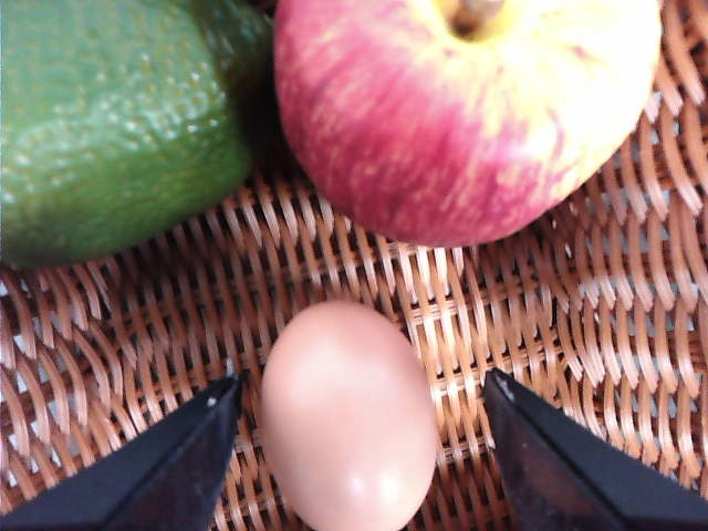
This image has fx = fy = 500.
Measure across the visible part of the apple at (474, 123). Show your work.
Actual size ≈ 6.4 cm
Opposite edges: (282, 123), (635, 123)
Apparent size = 635 - 282 = 353 px
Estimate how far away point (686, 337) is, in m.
0.118
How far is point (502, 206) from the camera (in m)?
0.088
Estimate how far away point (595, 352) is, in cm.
14.2
